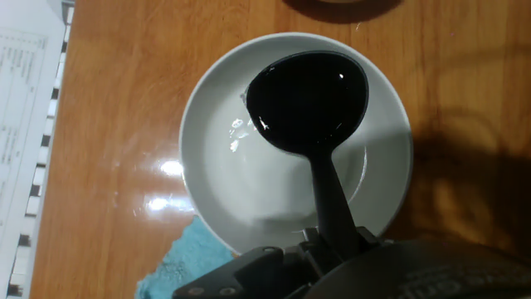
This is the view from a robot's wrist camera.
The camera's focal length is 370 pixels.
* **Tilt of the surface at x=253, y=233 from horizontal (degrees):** 71
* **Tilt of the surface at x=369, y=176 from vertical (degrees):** 17
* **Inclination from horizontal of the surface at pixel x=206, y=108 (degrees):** 71
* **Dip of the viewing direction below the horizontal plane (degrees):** 84
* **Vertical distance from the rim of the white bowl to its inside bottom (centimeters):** 7.4
